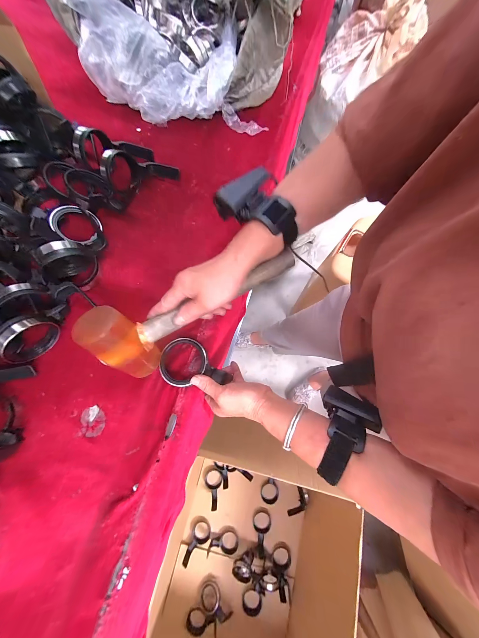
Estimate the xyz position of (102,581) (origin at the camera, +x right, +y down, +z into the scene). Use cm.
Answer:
(-16.6, 32.0, 25.7)

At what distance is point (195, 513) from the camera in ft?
2.789

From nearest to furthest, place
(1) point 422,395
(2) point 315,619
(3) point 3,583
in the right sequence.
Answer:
(1) point 422,395
(3) point 3,583
(2) point 315,619

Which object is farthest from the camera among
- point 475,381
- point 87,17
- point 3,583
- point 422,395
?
point 87,17

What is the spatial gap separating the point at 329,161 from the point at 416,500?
0.316 metres

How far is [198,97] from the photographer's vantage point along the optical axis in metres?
0.456

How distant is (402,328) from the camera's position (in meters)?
0.162

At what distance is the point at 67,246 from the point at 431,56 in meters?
0.435

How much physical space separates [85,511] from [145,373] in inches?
7.36

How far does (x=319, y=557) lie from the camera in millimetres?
817

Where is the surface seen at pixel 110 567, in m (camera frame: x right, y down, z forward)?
(-0.159, 0.307, 0.260)

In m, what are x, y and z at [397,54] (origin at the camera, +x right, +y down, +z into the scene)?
(0.572, -0.957, 0.762)

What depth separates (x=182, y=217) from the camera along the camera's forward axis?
41.2cm

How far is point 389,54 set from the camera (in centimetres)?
76.4

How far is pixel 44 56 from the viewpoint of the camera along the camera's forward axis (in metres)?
0.549

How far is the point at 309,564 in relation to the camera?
2.657 feet

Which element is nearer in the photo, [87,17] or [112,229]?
[112,229]

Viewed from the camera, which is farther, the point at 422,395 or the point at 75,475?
the point at 75,475

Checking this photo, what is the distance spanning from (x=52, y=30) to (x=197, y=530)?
1.694 metres

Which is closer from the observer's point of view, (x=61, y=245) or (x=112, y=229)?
(x=61, y=245)

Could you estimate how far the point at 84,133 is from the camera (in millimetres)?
387

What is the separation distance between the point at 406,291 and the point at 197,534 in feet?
3.689

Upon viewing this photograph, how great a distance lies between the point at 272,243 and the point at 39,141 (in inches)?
20.58
